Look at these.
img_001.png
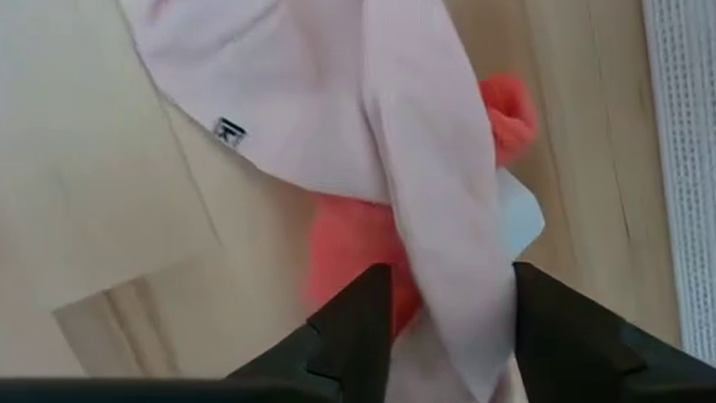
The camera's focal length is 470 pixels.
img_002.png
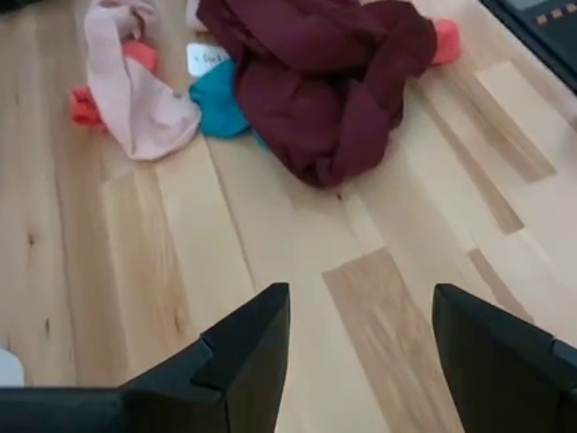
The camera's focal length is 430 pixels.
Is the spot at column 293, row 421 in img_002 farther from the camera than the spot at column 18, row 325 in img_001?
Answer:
Yes.
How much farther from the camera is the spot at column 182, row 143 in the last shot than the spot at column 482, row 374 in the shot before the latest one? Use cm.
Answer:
26.1 centimeters.
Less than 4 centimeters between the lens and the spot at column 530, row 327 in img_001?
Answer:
No.
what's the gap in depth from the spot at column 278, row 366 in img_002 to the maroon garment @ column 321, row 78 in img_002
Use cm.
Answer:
24.9 centimeters.
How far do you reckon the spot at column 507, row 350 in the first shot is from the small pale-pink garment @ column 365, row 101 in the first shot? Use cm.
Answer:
6.0 centimeters.
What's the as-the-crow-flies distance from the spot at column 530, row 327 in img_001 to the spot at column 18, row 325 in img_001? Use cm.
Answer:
12.1 centimeters.
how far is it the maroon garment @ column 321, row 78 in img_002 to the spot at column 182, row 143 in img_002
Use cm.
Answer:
12.2 centimeters.
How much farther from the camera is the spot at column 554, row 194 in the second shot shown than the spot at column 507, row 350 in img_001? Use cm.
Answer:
18.0 centimeters.
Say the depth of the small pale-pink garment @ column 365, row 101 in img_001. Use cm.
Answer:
10.1 centimeters.
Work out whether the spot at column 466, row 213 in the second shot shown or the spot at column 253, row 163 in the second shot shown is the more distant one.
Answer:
The spot at column 253, row 163 in the second shot shown.
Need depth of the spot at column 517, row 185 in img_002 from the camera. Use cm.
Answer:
28.3 centimeters.
